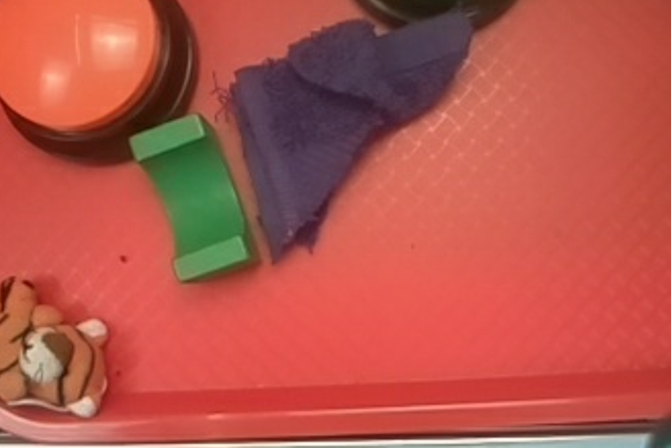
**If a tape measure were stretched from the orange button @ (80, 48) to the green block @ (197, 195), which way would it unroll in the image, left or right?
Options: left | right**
right

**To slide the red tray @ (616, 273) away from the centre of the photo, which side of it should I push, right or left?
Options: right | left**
left

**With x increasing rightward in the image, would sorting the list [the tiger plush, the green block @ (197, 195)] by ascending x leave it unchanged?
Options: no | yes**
yes

